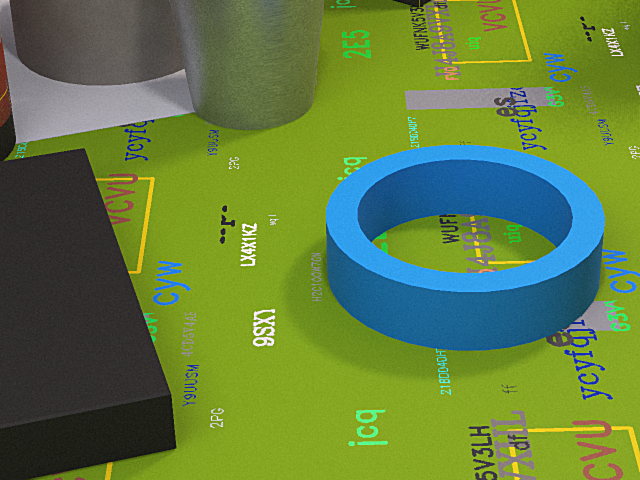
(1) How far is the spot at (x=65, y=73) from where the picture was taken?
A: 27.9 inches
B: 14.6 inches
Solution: A: 27.9 inches
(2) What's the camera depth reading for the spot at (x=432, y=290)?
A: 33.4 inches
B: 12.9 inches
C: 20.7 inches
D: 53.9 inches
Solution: C: 20.7 inches
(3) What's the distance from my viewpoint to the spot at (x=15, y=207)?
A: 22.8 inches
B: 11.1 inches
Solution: A: 22.8 inches
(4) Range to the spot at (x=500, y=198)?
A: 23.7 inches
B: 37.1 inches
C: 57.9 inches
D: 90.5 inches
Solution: A: 23.7 inches
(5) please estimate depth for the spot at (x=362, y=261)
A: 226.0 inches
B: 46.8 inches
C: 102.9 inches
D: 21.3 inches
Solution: D: 21.3 inches
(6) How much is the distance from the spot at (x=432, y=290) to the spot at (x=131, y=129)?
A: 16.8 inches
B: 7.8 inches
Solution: B: 7.8 inches
